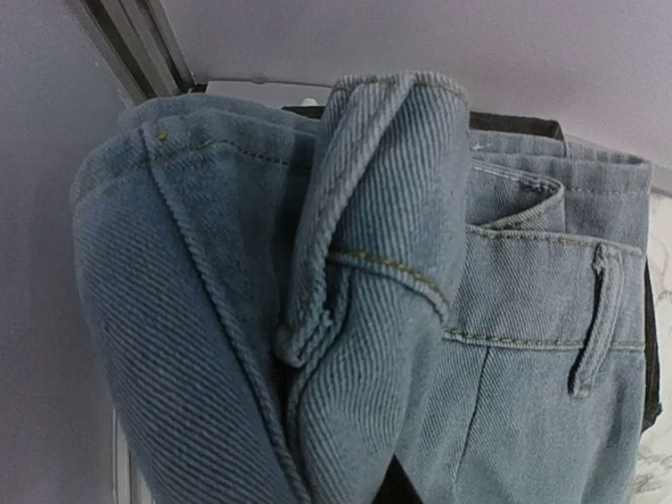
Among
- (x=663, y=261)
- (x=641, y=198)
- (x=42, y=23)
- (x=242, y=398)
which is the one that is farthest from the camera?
(x=663, y=261)

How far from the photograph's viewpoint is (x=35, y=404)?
13.0 cm

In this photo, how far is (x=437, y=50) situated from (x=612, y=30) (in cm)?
9.2

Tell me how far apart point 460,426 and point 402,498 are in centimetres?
5.7

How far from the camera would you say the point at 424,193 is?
7.2 centimetres

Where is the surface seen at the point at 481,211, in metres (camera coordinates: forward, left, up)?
(0.132, -0.052, 0.015)

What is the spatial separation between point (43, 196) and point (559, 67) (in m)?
0.263

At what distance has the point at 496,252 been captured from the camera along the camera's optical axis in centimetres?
12.4

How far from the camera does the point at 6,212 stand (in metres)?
0.114

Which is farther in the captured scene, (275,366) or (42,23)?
(42,23)

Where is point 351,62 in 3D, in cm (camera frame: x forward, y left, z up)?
(19.6, -0.9, 10.6)

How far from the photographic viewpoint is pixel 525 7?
13.5 cm

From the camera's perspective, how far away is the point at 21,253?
125mm

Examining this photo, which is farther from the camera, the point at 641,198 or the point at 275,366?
the point at 641,198

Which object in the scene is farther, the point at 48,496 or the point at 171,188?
the point at 48,496

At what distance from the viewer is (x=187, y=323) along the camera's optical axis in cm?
6.3

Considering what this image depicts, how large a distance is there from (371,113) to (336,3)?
0.121 metres

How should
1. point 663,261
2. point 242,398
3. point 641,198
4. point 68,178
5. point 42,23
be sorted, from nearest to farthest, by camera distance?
point 242,398
point 42,23
point 641,198
point 68,178
point 663,261

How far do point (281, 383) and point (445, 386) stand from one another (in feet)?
0.220

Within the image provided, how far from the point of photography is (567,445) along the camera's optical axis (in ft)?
0.378

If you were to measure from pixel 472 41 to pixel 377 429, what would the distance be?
0.594ft

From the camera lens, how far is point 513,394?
11.7 centimetres

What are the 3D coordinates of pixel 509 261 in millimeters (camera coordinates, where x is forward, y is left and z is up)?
(124, -60, -3)
